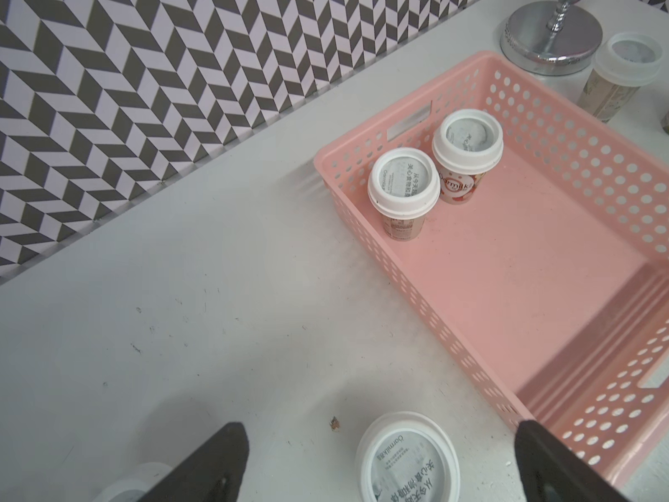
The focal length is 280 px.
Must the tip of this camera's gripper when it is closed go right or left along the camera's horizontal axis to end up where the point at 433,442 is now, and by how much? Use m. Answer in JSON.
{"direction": "right", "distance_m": 0.059}

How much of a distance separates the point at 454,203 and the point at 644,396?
237 mm

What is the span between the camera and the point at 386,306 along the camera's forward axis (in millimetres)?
300

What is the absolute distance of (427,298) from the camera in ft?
0.72

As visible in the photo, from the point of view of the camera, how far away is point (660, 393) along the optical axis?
16.7 centimetres

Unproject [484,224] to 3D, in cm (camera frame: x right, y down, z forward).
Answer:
(18.2, -3.0, 32.3)

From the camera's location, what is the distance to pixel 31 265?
418 mm

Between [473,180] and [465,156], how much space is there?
37 millimetres

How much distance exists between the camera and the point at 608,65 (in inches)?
12.57

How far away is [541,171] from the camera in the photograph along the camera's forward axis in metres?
0.34

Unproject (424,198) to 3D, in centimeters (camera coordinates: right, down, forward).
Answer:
(8.7, -4.6, 26.2)

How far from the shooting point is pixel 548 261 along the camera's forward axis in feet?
0.95

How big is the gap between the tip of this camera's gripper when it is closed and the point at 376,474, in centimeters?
13.6

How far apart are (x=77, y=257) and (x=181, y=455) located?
28.1cm

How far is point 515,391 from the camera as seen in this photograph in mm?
243

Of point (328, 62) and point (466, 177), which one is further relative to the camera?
point (328, 62)

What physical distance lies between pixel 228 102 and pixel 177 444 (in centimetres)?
40.3

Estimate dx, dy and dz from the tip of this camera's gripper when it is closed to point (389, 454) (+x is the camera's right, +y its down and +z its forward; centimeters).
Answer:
(3.0, 8.3, 10.1)

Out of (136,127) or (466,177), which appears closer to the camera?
(466,177)

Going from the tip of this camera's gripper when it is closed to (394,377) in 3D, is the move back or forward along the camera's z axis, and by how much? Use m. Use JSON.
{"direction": "forward", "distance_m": 0.176}

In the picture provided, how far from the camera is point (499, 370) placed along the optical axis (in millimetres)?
253

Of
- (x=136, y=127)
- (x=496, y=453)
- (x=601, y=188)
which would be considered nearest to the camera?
(x=496, y=453)

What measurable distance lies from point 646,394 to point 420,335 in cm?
17.4

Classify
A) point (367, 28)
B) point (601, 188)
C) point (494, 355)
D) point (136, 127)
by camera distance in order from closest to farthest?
point (494, 355)
point (601, 188)
point (136, 127)
point (367, 28)

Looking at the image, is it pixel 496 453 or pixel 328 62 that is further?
pixel 328 62

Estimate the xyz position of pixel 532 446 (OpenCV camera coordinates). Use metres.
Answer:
(0.053, 0.049, 0.068)

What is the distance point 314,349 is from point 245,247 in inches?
5.96
